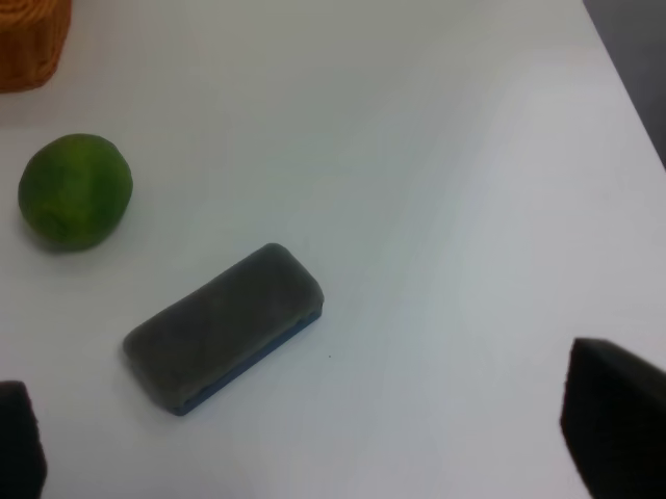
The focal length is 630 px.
[request] Tell me the distance between the point at x=1, y=29 and the green fruit seen at x=76, y=189. Use a full sentence. Don't guess: give absent if it isn't shown.
[reply] As the crow flies, the point at x=1, y=29 to the green fruit seen at x=76, y=189 is 0.106 m.
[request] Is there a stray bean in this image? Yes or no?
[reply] No.
[request] Give the depth of the point at x=524, y=353 relative to the camera. Use a full sentence.
[reply] Measured from the camera, the point at x=524, y=353 is 0.314 m away.
